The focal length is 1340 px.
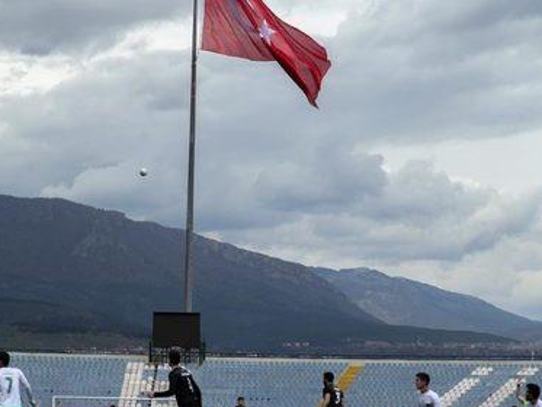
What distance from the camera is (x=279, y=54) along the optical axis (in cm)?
3897

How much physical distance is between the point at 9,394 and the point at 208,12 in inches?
679

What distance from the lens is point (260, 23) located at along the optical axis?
39.3 metres

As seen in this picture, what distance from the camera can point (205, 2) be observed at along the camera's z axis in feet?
131

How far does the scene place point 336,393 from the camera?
1282 inches

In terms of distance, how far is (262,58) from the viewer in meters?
39.3

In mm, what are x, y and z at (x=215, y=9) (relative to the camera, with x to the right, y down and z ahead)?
(-1654, -5812, 39971)

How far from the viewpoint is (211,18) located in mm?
39902

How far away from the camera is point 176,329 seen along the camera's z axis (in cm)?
4901

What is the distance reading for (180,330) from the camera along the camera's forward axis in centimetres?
4895

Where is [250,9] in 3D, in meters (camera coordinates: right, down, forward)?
(-0.60, -5.72, 39.40)

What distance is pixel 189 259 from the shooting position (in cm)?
4429

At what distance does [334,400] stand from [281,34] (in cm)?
1214

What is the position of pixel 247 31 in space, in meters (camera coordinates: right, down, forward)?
(-0.69, -5.10, 39.55)
